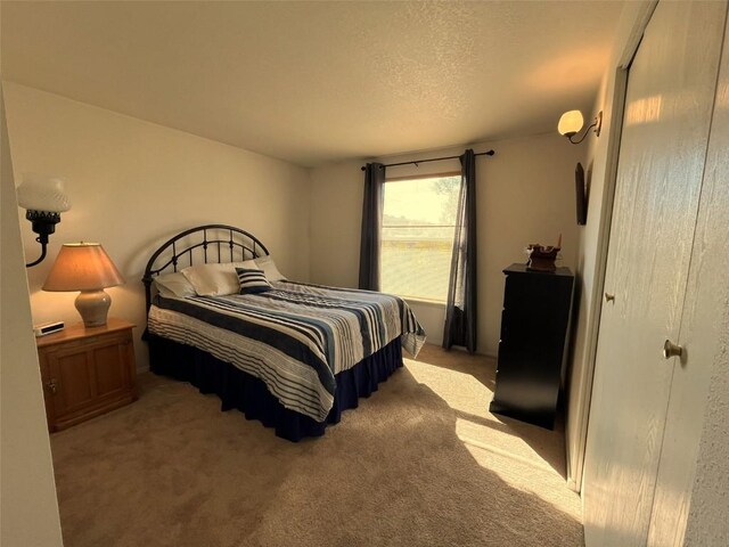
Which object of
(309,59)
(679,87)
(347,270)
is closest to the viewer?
(679,87)

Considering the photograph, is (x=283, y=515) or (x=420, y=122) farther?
(x=420, y=122)

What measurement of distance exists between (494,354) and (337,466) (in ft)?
7.65

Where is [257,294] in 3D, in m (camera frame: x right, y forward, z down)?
(-1.07, 3.09, 0.21)

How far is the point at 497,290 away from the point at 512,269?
1.19 m

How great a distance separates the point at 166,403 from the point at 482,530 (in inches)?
89.8

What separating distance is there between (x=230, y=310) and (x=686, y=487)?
2.48 metres

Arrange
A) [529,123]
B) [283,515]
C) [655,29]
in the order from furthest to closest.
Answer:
1. [529,123]
2. [283,515]
3. [655,29]

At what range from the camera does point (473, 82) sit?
2.09 meters

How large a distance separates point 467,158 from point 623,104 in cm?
204

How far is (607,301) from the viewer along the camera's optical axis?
1291mm

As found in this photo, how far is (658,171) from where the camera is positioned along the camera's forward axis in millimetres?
777

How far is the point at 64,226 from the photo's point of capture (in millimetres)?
2412

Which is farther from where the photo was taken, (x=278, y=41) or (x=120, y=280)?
(x=120, y=280)

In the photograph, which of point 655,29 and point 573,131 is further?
point 573,131

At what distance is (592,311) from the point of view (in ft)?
4.86

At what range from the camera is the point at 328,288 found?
334cm

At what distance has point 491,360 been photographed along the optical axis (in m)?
3.31

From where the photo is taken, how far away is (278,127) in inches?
115

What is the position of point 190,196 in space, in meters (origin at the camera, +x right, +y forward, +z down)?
(-1.82, 3.23, -0.81)

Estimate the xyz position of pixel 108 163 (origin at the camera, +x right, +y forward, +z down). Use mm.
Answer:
(-2192, 2635, -942)

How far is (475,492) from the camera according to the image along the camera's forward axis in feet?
5.19

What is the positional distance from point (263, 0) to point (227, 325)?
195 centimetres
